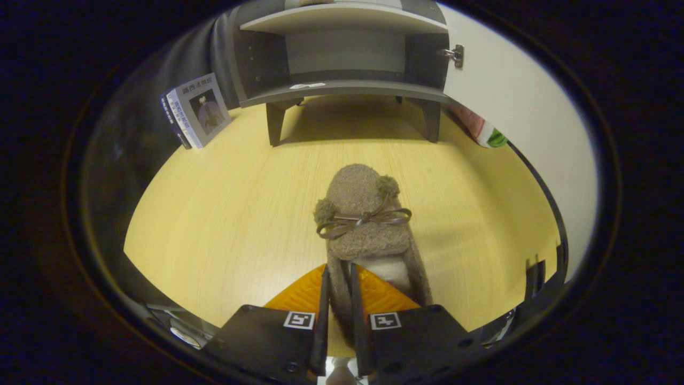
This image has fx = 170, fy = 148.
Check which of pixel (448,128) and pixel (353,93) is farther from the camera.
pixel (448,128)

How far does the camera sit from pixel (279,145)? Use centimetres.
32

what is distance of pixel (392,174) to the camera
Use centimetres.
27

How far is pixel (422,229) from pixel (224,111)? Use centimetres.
64

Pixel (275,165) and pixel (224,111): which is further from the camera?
pixel (224,111)

